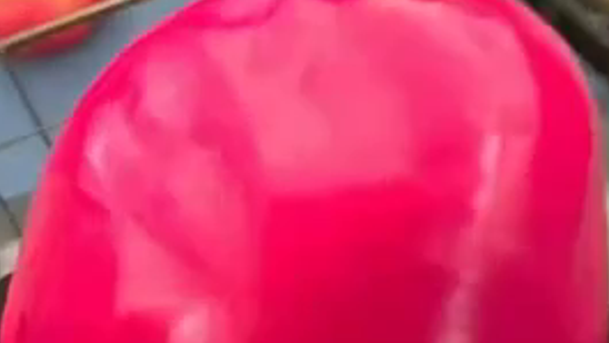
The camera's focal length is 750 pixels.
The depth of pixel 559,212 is 6.7 centimetres.
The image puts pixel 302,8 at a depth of 7.1 centimetres.
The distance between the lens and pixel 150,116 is 6.8 centimetres.
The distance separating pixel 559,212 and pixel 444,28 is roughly 1.9 centimetres.
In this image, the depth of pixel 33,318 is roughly 6.8 centimetres.
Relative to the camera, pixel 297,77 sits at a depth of 6.7 centimetres.
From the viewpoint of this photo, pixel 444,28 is 7.0 centimetres away.
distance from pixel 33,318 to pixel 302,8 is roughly 3.9 centimetres
